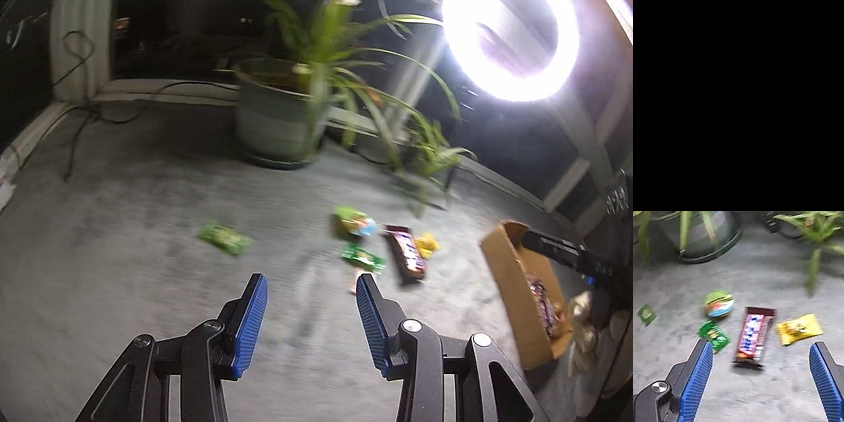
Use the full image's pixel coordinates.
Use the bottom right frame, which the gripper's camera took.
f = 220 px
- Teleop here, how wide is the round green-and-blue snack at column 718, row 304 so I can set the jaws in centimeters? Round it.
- 4 cm
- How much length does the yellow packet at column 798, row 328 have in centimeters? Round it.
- 5 cm
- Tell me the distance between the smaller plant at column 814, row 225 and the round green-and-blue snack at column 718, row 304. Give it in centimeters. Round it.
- 16 cm
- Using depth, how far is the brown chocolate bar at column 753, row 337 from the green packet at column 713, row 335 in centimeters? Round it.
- 6 cm
